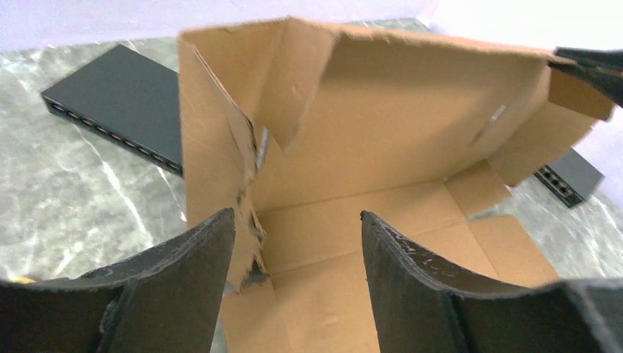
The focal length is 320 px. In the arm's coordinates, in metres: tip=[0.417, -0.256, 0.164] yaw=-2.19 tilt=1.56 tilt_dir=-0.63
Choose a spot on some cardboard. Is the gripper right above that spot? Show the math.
Cardboard: at (413, 119)
Spot straight below the gripper: (250, 304)
Gap right in the image ≈ 0.108 m
Gap up in the image ≈ 0.133 m
Image right, in the arm's axes = (cos(yaw), sin(yaw)) = (cos(-2.19), sin(-2.19)) = (-0.580, -0.814)
Image up, in the arm's axes = (-sin(yaw), cos(yaw)) = (0.814, -0.580)
Move = gap right × image right + gap up × image up = 0.108 × (-0.580, -0.814) + 0.133 × (0.814, -0.580) = (0.046, -0.165) m
Goal = tip + move = (0.417, -0.256) + (0.046, -0.165) = (0.463, -0.421) m
Length of the move = √(0.046² + (-0.165)²) = 0.171 m
Lined up (within 0.02 m)? 0.171 ≥ 0.02, so no
